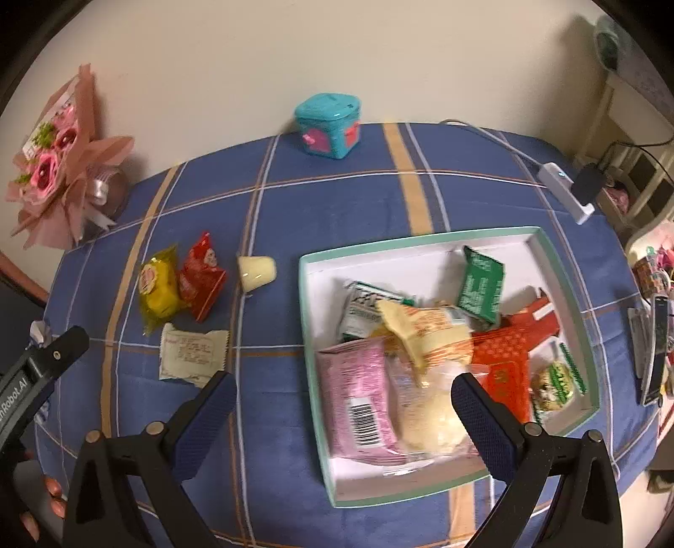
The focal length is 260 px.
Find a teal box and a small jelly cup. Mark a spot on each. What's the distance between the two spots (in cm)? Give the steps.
Teal box: at (331, 127), depth ≈ 29.5 cm
Small jelly cup: at (257, 272), depth ≈ 25.2 cm
Offset across the image ≈ 21.6 cm
Depth offset = 29.5 - 25.2 = 4.3 cm
Total distance = sqrt(offset across the image^2 + depth offset^2) = sqrt(21.6^2 + 4.3^2) = 22.0 cm
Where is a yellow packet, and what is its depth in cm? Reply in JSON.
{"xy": [158, 290], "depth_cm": 23.9}
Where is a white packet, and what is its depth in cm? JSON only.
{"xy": [192, 350], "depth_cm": 23.2}
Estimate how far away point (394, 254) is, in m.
0.26
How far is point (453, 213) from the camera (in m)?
0.29
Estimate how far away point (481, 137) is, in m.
0.36
